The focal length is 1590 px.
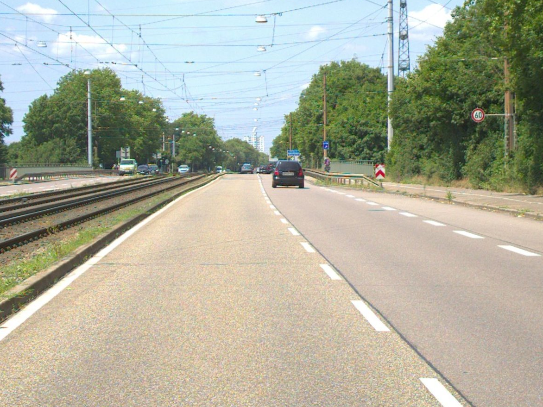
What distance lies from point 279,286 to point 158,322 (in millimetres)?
4231

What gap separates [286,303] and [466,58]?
58239 millimetres

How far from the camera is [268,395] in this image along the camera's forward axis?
403 inches

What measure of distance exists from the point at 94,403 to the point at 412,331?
483cm

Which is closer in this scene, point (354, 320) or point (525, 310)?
point (354, 320)

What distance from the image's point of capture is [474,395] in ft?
33.9

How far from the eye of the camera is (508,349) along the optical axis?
12.9 m

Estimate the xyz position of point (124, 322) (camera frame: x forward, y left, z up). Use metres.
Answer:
(14.53, 1.35, -1.09)

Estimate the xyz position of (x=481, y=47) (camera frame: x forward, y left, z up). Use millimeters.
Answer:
(74086, -9796, 7211)

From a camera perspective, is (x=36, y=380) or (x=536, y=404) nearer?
(x=536, y=404)

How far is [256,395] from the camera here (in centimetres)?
1020

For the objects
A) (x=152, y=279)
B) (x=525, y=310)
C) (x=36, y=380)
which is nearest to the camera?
(x=36, y=380)

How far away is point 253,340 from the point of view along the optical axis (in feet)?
43.7

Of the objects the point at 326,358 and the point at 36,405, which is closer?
the point at 36,405

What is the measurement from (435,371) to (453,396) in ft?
4.07

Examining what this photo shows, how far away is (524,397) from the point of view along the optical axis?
405 inches

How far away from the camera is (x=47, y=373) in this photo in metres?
11.1

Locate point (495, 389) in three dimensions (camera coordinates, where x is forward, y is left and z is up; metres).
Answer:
(10.60, -1.49, -1.23)

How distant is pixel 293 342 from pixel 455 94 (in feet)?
221

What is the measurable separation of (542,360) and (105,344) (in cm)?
352

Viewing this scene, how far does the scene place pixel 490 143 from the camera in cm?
7747

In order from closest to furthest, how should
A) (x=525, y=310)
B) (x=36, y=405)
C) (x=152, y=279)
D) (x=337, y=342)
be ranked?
1. (x=36, y=405)
2. (x=337, y=342)
3. (x=525, y=310)
4. (x=152, y=279)

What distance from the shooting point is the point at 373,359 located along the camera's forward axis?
12143 millimetres
